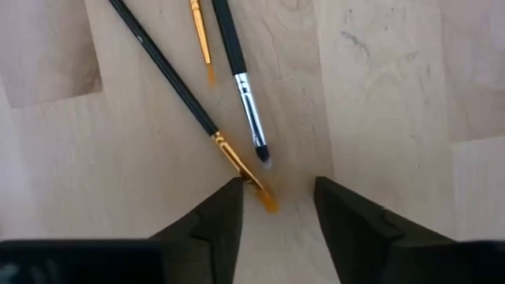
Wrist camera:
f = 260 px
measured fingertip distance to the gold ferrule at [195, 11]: 3 inches
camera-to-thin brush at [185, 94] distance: 4 inches
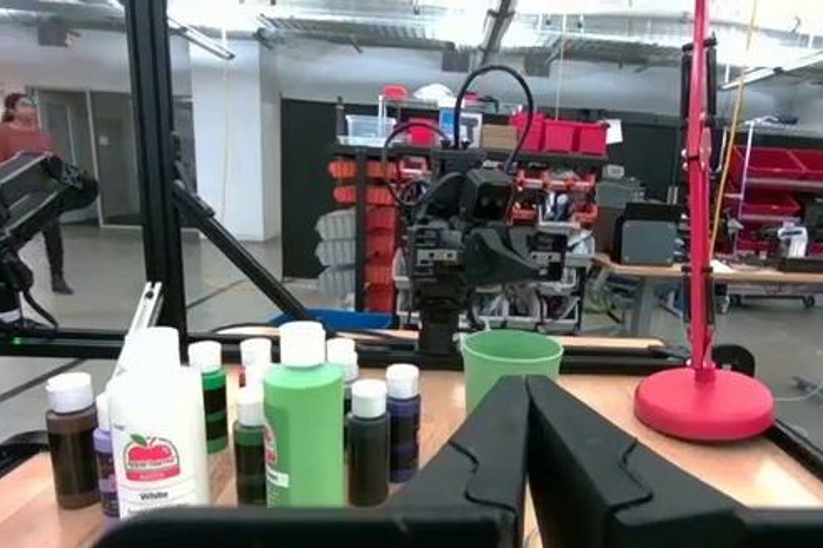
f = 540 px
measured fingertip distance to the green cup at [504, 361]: 12 inches
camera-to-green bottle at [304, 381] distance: 13 inches
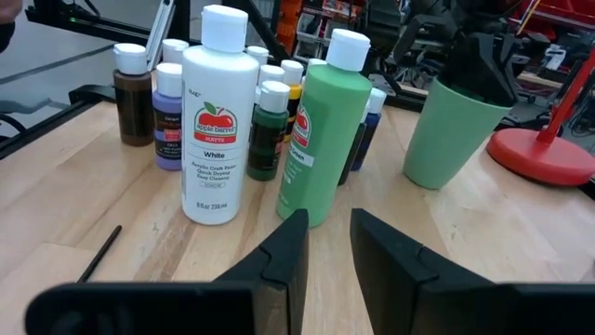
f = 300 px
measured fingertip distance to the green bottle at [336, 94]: 5 inches
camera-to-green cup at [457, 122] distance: 12 inches
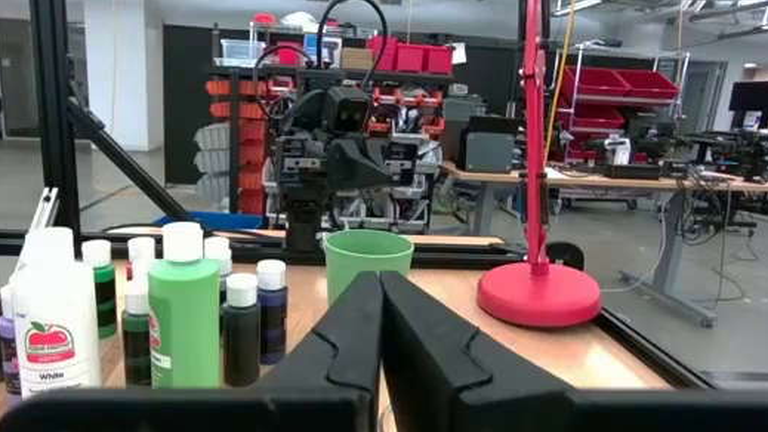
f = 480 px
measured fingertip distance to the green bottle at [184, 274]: 10 inches
